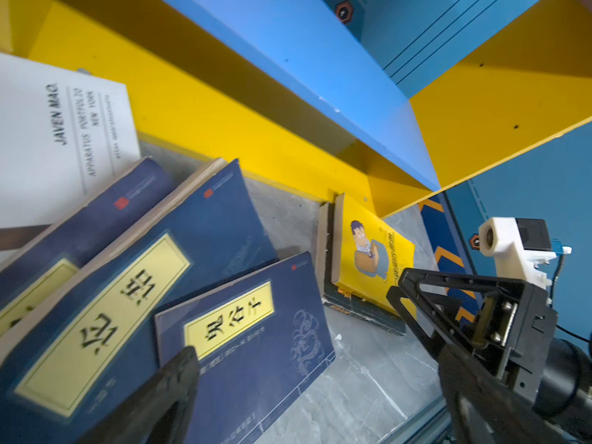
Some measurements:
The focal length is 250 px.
> When painting this scene from back to front, would the yellow book located at <372, 253> be painted after the navy book located at <254, 326>?
No
> In the camera's view, which way would the yellow book located at <372, 253> need to slide to line up with the navy book located at <254, 326>: left or right?
Left
> If objects were handed over in order from the top of the image to the bottom, which of the navy book located at <254, 326> or the yellow book located at <372, 253> would be handed over last?
The navy book
> If a caption for this image read 'the navy book located at <254, 326> is on the left, the yellow book located at <372, 253> is on the right', would the caption contain an error?
No
> Suppose a sound pulse were emitted from the camera. Which would it hit later, the yellow book located at <372, 253> or the navy book located at <254, 326>?
The yellow book
